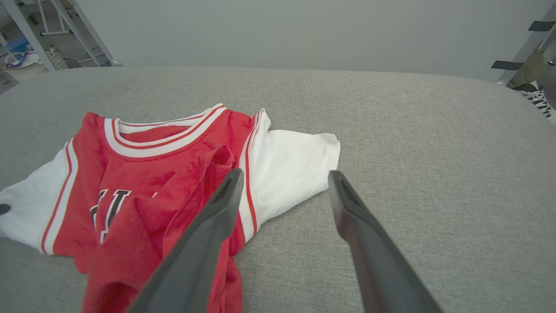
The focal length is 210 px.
larger camera distance pixel [141, 123] or pixel [293, 270]: Pixel [141, 123]
Distance (pixel [46, 32], pixel [173, 94]): 251.8 centimetres
pixel [224, 21] depth (from camera): 53.9 centimetres
pixel [173, 94] behind pixel [97, 187] (depth): 11.9 centimetres
distance between pixel [141, 123] and pixel [48, 215]: 14.6 centimetres
pixel [46, 32] z distance from camera: 172.8 centimetres
